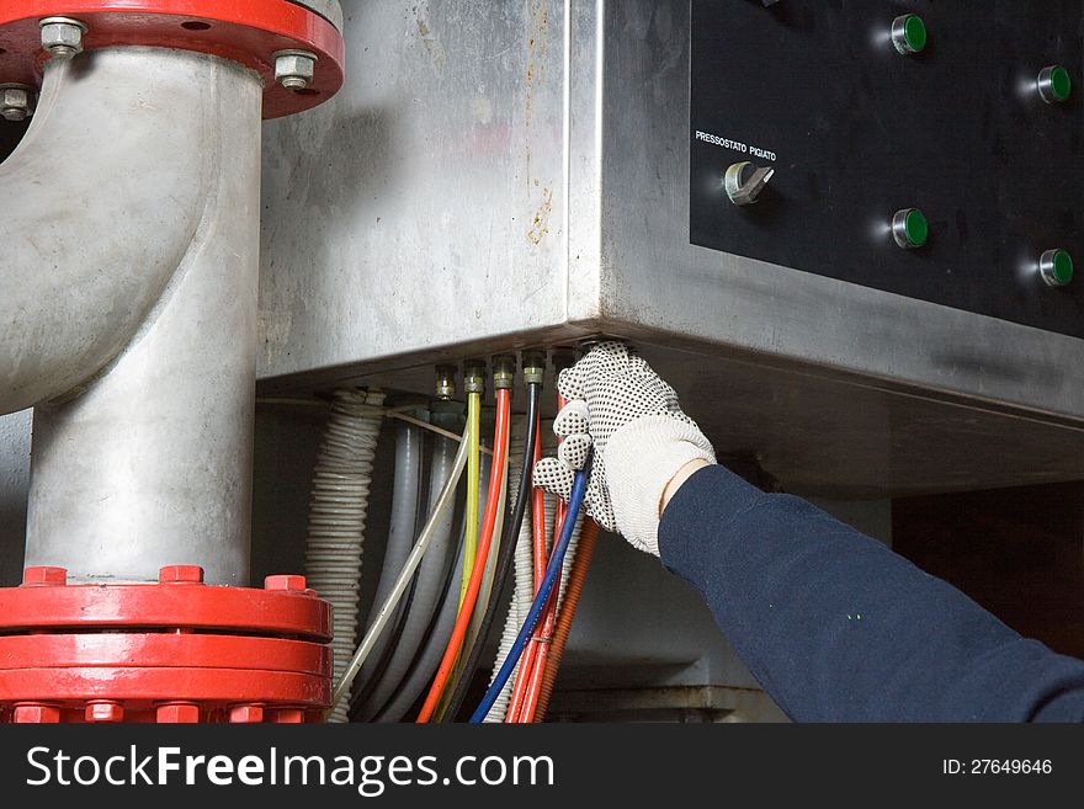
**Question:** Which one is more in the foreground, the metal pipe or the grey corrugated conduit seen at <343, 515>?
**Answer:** metal pipe

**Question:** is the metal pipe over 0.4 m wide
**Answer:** no

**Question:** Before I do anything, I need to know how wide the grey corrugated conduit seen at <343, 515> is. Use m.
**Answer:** 0.05

